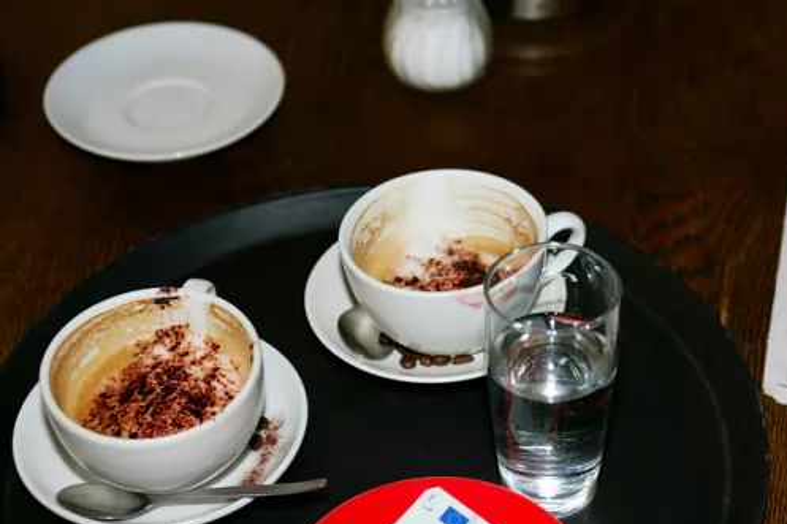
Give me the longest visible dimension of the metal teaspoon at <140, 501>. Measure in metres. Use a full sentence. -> The estimate for the length of the metal teaspoon at <140, 501> is 0.12 metres.
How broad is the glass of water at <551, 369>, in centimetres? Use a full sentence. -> To fit around the glass of water at <551, 369>, the fingers should spread 6 centimetres.
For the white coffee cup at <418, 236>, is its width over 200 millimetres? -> no
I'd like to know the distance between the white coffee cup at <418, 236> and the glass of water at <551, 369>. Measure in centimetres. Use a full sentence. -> The distance separating the white coffee cup at <418, 236> and the glass of water at <551, 369> is roughly 12 centimetres.
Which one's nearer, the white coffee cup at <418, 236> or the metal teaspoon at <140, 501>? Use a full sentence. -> Of the white coffee cup at <418, 236> and the metal teaspoon at <140, 501>, the lower depth value goes to the metal teaspoon.
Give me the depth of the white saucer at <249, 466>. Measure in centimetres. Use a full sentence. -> The camera is separated from the white saucer at <249, 466> by 81 centimetres.
